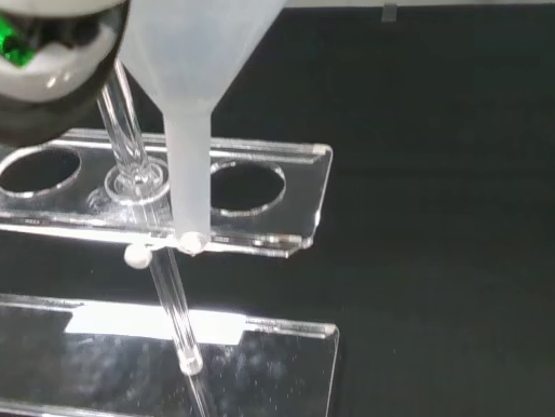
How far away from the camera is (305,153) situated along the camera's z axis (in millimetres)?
352

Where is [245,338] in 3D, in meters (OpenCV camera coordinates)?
(-0.023, 0.096, 0.481)

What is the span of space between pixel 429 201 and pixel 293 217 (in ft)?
0.947

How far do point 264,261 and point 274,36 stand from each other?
0.376m

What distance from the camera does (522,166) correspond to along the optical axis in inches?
23.54

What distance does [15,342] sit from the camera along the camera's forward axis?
497 millimetres

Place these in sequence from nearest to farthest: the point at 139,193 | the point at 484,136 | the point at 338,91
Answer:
1. the point at 139,193
2. the point at 484,136
3. the point at 338,91

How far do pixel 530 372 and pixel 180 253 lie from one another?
0.926 ft

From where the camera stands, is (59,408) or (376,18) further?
(376,18)

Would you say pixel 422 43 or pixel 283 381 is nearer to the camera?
pixel 283 381

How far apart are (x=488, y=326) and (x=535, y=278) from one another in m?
0.061

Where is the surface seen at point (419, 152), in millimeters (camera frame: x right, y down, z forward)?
(134, -53, 626)

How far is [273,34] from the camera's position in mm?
818

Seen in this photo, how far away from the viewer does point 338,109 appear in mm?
689

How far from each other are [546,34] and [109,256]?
545mm

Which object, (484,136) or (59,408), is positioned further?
(484,136)

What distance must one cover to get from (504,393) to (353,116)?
33.2cm

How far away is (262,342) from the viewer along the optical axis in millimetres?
477

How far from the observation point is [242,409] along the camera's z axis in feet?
1.439

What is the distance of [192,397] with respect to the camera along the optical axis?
44.9 cm

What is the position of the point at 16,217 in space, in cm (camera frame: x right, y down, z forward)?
(-12.4, 0.4, 31.5)

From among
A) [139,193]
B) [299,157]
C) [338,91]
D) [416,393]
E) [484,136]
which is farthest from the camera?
[338,91]

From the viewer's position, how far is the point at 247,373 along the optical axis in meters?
0.459
